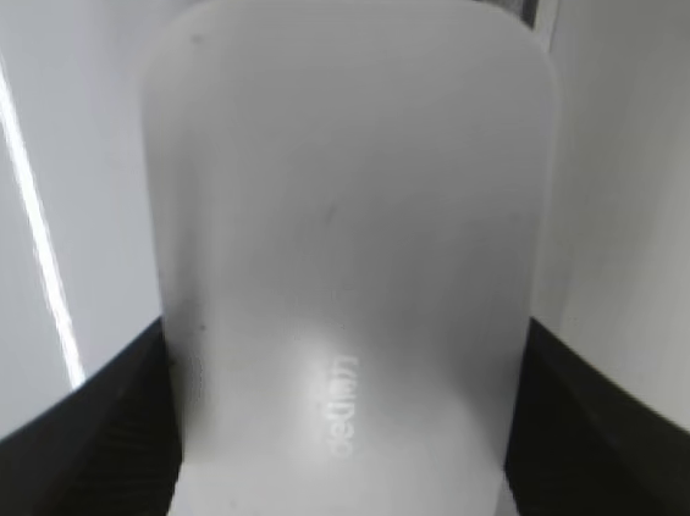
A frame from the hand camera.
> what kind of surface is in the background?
plain, pale grey or white surfaces
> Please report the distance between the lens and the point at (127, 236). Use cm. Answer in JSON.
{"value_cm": 18.3}
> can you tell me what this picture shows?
it's a blurry close-up of a smooth, pale grey-white object with rounded corners and some light lettering on it, with dark gripper parts at the bottom corners.
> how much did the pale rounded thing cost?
i can't tell its price from the photo.
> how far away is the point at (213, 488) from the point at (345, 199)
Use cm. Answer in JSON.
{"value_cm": 6.6}
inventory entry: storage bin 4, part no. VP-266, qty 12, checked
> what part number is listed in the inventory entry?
VP-266
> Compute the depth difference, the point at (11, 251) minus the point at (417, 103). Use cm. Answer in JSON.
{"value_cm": 10.0}
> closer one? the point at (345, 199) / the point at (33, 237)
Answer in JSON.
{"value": "point at (345, 199)"}
